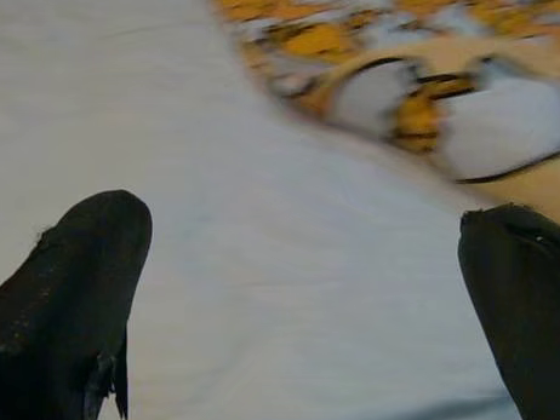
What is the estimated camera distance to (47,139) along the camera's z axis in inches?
18.42

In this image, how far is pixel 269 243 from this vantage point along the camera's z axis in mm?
377

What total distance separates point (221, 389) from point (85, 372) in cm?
23.5

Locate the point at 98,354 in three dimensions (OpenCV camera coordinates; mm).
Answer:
(-28, 22, 77)

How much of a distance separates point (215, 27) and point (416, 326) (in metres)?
0.516

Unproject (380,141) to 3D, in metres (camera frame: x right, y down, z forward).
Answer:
(0.095, -0.065, 0.471)

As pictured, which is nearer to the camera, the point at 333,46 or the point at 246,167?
the point at 246,167

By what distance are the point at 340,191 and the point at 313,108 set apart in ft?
0.384

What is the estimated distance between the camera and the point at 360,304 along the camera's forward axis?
339 mm

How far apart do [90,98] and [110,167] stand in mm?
133

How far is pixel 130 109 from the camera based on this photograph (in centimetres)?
51.2

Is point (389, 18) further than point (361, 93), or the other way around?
point (389, 18)

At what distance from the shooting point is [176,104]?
0.523 meters

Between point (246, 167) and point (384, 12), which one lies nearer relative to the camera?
point (246, 167)

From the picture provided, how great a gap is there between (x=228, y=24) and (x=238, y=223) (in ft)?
1.285

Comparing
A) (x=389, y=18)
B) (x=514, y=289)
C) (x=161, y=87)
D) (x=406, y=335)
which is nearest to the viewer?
(x=514, y=289)

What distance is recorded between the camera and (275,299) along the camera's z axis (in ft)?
1.116

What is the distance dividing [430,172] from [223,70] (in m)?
0.279

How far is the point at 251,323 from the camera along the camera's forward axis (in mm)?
326

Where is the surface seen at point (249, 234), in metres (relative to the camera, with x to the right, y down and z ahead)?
(-0.024, 0.019, 0.384)

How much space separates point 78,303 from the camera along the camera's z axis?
6.8cm

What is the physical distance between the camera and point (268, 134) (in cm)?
48.2

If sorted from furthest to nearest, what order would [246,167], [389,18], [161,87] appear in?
[389,18] > [161,87] > [246,167]
